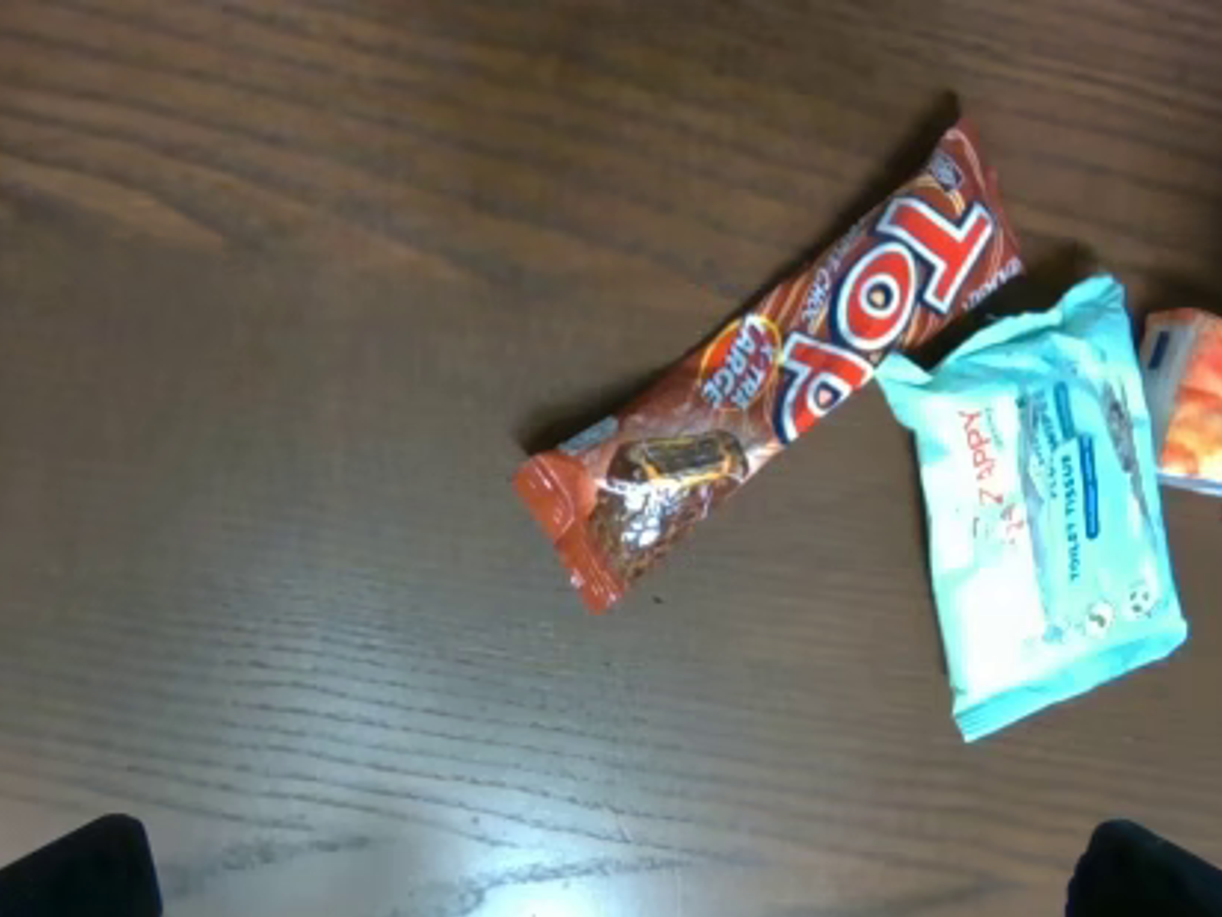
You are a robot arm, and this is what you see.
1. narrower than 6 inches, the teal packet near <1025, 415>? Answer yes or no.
yes
